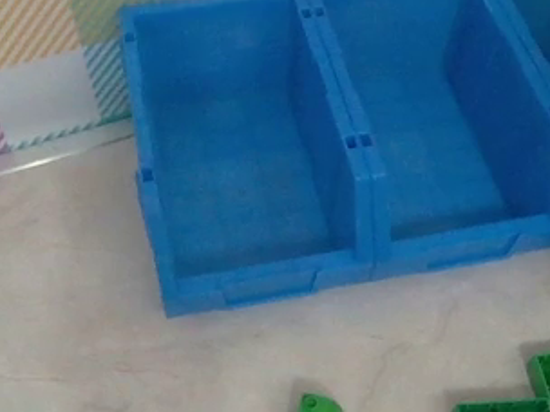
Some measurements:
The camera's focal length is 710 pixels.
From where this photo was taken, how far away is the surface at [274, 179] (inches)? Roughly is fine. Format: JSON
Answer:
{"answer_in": 24}
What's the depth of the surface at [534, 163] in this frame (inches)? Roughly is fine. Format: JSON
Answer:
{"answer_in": 22}
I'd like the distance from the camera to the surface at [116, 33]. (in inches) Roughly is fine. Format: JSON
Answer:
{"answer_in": 23}
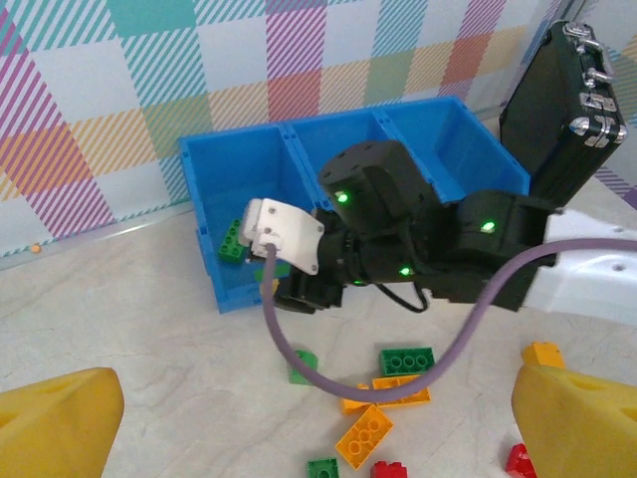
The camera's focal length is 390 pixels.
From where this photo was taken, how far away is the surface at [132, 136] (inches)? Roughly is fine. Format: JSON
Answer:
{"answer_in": 20}
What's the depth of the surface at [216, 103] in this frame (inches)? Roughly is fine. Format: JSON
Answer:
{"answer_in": 21}
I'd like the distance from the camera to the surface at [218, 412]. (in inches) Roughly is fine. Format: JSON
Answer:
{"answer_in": 17}
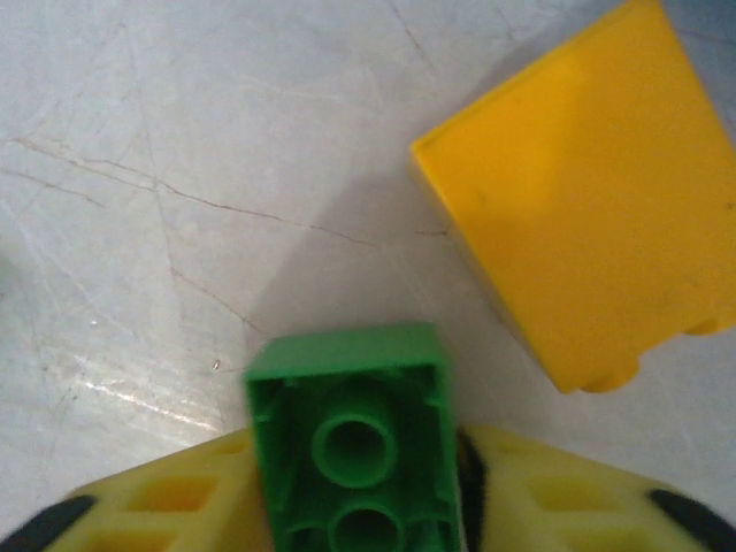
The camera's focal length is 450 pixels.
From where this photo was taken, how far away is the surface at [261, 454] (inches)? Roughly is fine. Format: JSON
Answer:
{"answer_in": 3}
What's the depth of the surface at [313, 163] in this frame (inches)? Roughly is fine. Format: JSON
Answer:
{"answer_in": 3}
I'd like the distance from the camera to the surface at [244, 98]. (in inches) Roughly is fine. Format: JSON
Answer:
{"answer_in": 3}
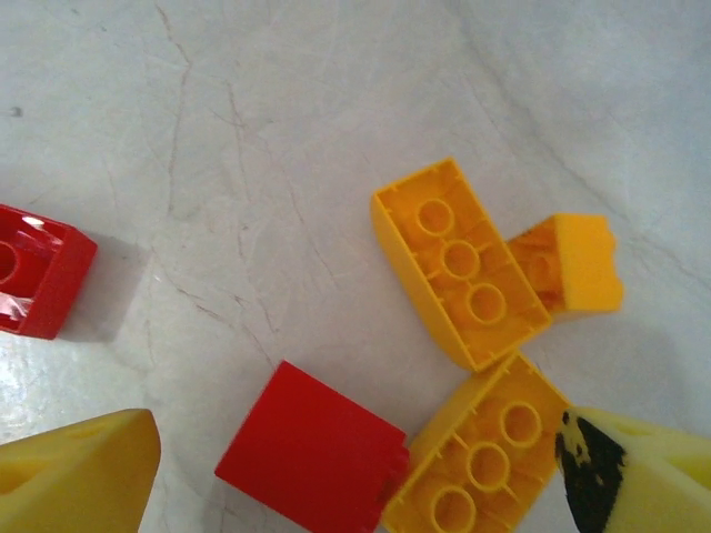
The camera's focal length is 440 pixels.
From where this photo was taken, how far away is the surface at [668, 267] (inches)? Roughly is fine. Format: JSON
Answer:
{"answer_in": 7}
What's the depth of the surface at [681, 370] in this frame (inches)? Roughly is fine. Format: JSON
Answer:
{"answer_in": 7}
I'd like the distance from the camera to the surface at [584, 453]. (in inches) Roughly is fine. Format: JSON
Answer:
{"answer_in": 3}
